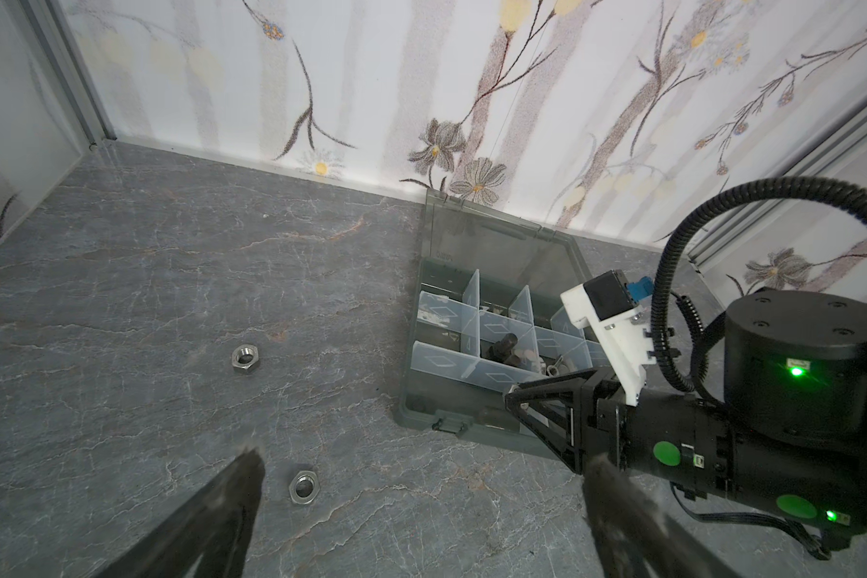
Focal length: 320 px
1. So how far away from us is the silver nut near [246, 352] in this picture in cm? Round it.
around 33 centimeters
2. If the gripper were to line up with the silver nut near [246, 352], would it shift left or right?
left
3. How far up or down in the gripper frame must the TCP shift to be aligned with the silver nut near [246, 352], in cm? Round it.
12 centimeters down
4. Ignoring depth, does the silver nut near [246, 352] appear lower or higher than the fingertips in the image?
higher
